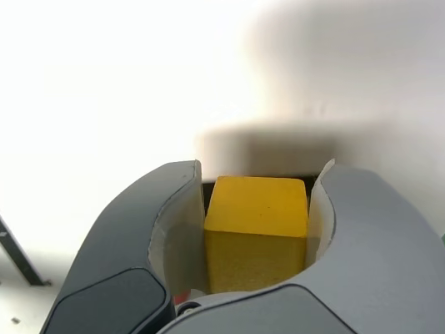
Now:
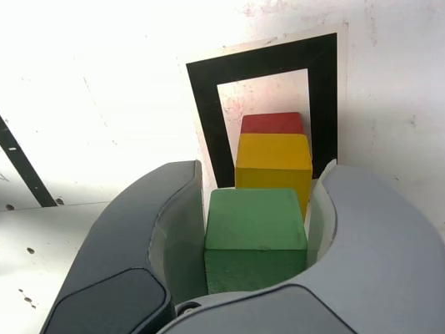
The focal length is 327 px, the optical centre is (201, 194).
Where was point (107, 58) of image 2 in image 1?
[104, 169]
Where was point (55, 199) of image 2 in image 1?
[44, 280]
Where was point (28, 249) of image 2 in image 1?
[13, 319]
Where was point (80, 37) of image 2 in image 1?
[78, 148]
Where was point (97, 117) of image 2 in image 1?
[91, 216]
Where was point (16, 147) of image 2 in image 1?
[6, 232]
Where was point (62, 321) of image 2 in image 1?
on the gripper
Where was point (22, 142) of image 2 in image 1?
[13, 229]
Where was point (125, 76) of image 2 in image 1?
[122, 185]
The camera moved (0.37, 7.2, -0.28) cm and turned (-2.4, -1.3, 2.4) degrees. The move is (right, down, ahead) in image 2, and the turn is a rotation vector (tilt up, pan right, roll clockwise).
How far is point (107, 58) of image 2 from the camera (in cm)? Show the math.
Match in image 1: (104, 169)
Lens distortion: small
Without the rotation = (104, 169) rotated by (2.4, 1.3, -2.4) degrees = (110, 159)
Disparity in y = 159 − 58 = 101 px
Pixels from centre = 159 − 194 = -35 px
Depth = (focal length × move down − pixels from centre × move ahead) / disparity = (327 × 7.2 − (-35) × (-0.28)) / 101 = (2354.4 − 9.8) / 101 = 2344.6 / 101 = 23.2 cm
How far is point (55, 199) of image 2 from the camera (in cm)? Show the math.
Match in image 1: (44, 280)
Lens distortion: small
Without the rotation = (44, 280) rotated by (2.4, 1.3, -2.4) degrees = (58, 271)
Disparity in y = 271 − 199 = 72 px
Pixels from centre = 271 − 194 = 77 px
Depth = (focal length × move down − pixels from centre × move ahead) / disparity = (327 × 7.2 − 77 × (-0.28)) / 72 = (2354.4 − (-21.56)) / 72 = 2375.96 / 72 = 33.0 cm
